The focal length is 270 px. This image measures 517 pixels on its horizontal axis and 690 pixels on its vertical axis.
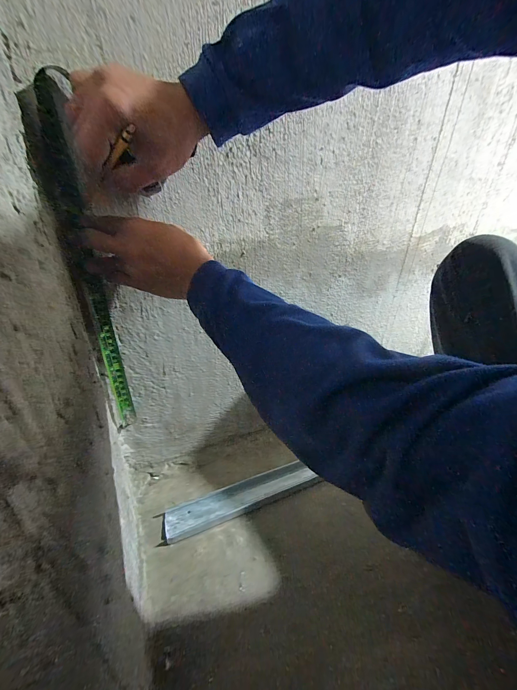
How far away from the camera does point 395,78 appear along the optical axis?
243mm

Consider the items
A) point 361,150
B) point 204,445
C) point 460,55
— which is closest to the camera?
point 460,55

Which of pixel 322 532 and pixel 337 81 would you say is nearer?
pixel 337 81

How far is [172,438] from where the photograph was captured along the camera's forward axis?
50.3 cm

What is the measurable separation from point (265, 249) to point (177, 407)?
0.307m

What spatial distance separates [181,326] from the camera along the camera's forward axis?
419 mm

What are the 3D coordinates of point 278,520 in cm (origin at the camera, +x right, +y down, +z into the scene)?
(3.3, 29.5, 45.8)

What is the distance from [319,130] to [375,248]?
0.228 metres

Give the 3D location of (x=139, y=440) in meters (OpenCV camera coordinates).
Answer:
(-0.207, 0.166, 0.471)

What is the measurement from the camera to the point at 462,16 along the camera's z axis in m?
0.211

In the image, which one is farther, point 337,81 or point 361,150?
point 361,150

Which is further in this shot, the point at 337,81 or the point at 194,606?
the point at 194,606

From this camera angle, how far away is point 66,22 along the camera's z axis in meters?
0.255

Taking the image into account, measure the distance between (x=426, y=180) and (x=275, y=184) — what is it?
0.318m

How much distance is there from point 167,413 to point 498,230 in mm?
858

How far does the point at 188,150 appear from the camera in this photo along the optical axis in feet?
0.862

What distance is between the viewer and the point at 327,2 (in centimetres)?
22.0

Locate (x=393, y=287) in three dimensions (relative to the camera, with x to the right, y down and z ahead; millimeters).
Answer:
(290, -124, 584)

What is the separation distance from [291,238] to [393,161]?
0.726ft

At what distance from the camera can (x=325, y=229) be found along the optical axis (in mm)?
458

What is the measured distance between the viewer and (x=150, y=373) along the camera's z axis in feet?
1.407

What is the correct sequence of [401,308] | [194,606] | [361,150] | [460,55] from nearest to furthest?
[460,55] < [194,606] < [361,150] < [401,308]

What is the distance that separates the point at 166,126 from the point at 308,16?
14.7 centimetres
